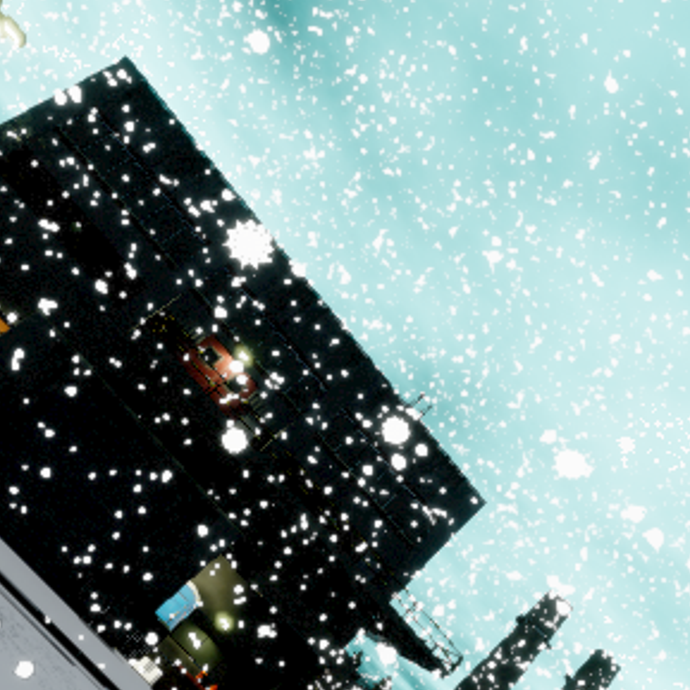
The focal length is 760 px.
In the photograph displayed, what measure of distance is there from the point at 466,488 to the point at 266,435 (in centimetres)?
987

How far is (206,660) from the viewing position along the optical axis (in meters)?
31.6

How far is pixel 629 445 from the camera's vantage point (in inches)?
268

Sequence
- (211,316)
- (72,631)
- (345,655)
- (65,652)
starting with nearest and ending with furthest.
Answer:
(65,652)
(72,631)
(345,655)
(211,316)

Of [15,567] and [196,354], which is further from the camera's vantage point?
[196,354]

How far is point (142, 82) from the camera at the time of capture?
3504cm

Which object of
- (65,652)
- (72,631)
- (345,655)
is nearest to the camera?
(65,652)

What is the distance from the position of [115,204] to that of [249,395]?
939 centimetres

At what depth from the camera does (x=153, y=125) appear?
114 feet

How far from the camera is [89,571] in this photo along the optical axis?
2385cm

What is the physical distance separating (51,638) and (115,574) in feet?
17.2

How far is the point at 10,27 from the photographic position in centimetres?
2551

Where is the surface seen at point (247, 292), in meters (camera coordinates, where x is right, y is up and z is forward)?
(-3.94, 2.11, 34.69)

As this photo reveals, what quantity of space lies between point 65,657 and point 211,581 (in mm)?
13874

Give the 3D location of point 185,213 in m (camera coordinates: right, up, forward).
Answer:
(-6.42, 5.37, 34.54)

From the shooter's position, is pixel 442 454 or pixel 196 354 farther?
pixel 442 454

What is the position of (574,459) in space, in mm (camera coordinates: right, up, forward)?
(1202, -601, 3793)

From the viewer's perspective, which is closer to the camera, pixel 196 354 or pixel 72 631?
pixel 72 631

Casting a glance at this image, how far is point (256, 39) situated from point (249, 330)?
28.8 meters

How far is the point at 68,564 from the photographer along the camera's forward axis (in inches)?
934

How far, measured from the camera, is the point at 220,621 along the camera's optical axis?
31.8 meters

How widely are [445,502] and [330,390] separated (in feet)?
25.1

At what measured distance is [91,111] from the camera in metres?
31.9
